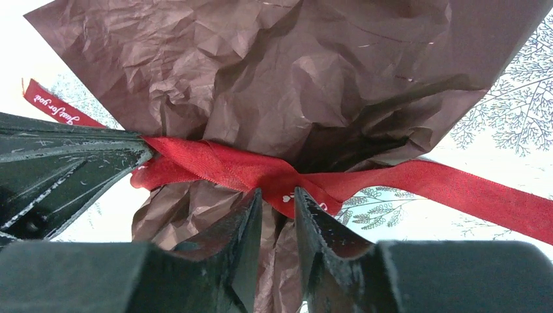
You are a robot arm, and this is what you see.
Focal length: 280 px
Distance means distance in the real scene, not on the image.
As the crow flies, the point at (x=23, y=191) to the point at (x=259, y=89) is 13.4 cm.
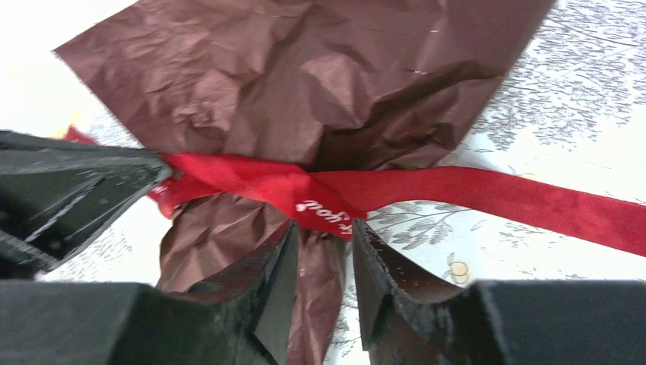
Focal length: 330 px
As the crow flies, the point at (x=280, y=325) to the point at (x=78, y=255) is 37.0 cm.
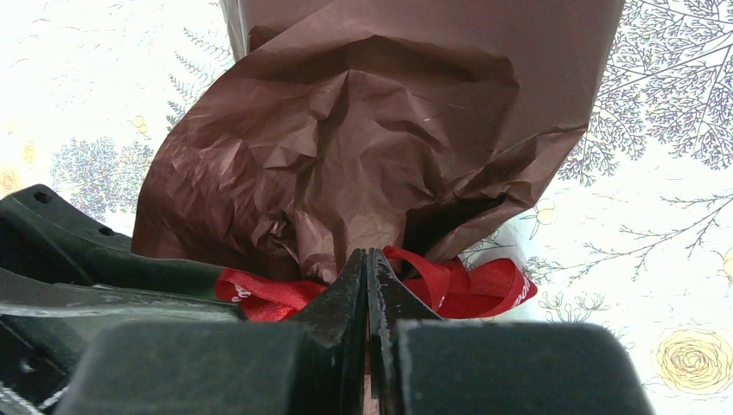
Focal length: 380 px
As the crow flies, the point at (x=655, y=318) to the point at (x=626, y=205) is 6.3 cm.
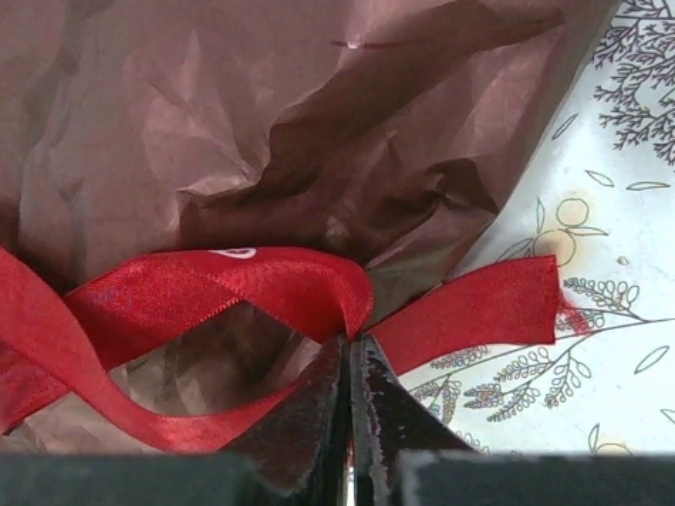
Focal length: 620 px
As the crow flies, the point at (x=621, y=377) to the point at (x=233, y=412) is 10.5 cm.
